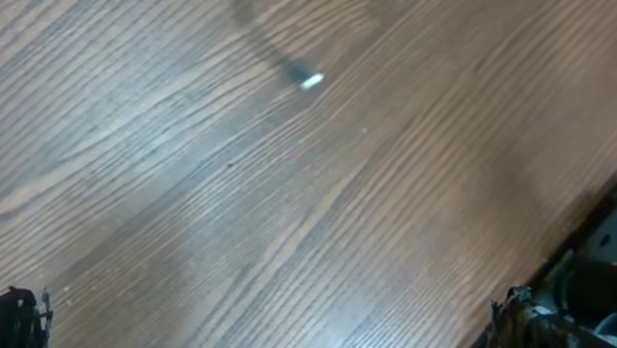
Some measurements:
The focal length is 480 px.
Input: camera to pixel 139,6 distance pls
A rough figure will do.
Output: 39 cm
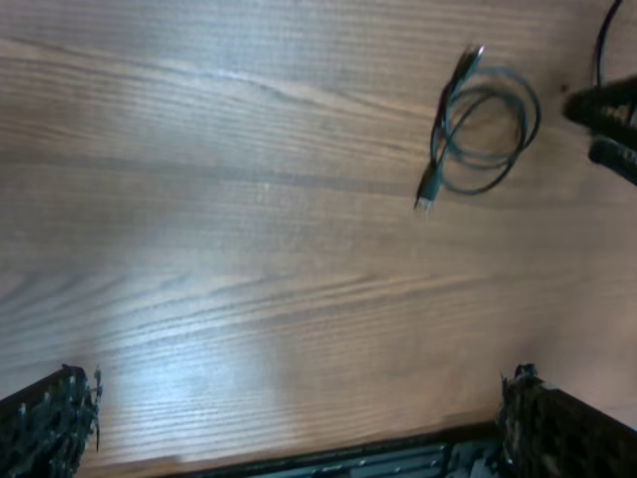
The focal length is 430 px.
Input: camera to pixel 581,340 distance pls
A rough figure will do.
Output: 58 cm
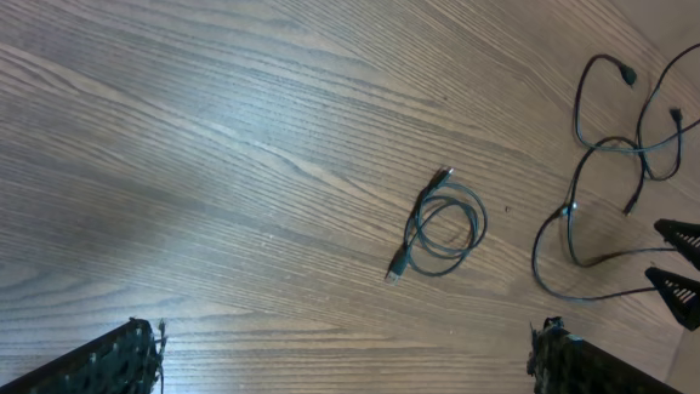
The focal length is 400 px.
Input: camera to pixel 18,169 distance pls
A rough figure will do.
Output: 30 cm
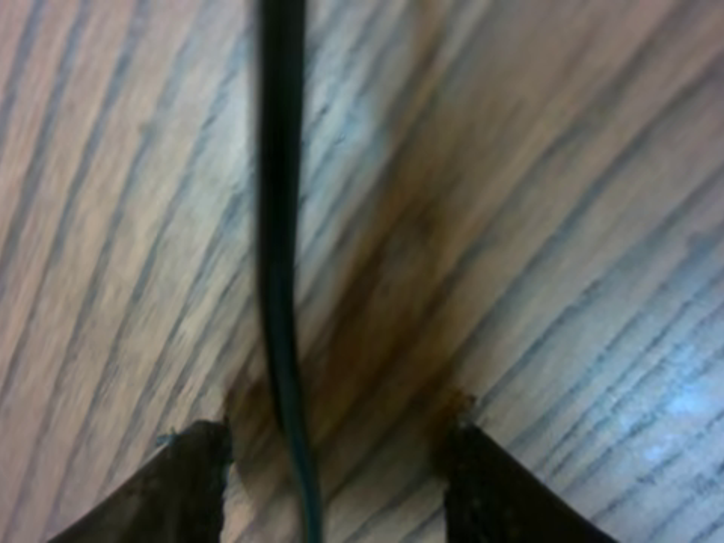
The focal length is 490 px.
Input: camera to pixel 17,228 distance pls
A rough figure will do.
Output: 10 cm
